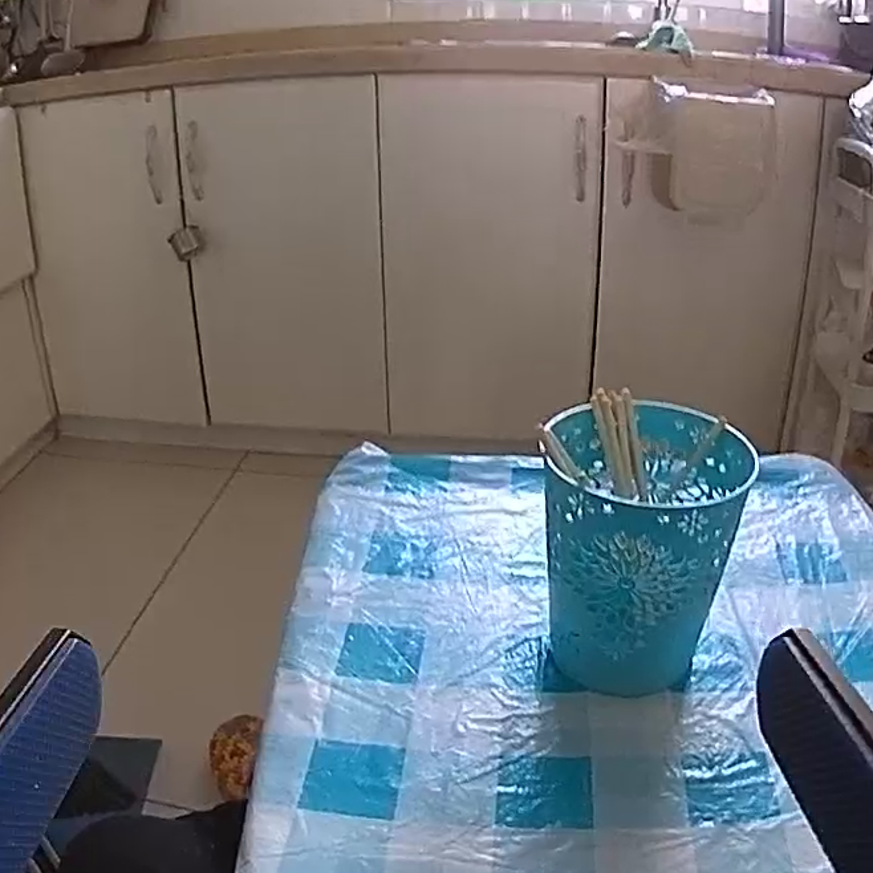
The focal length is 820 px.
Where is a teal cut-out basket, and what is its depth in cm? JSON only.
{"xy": [632, 572], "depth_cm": 44.1}
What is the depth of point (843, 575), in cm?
58.3
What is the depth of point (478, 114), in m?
1.250
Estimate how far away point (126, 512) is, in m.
1.433
